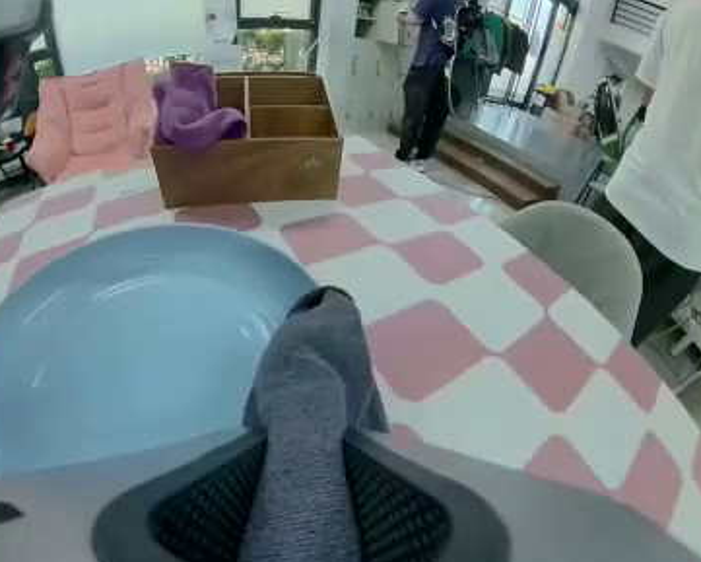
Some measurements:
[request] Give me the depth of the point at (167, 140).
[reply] Roughly 23.5 centimetres
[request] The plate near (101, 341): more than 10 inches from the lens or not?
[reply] No
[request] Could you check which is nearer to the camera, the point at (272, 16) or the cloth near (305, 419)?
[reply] The cloth near (305, 419)
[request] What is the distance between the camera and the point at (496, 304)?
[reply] Roughly 25.1 centimetres
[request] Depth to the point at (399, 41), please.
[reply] Roughly 226.5 centimetres
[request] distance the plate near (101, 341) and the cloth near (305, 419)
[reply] Roughly 16.4 centimetres
